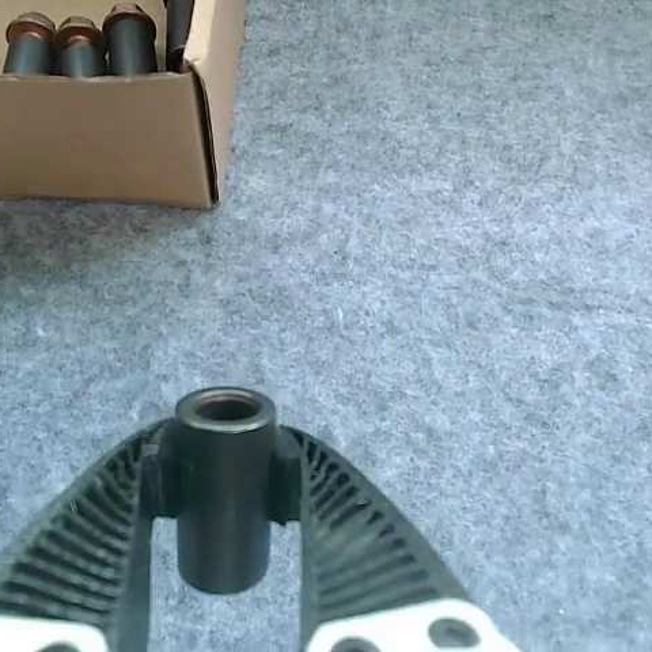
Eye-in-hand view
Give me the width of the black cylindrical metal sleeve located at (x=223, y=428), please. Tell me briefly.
It measures about 0.6 inches.

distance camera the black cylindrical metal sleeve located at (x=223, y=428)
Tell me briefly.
Estimated at 4.2 inches.

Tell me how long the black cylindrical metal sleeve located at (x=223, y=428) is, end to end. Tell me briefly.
About 1.5 inches.

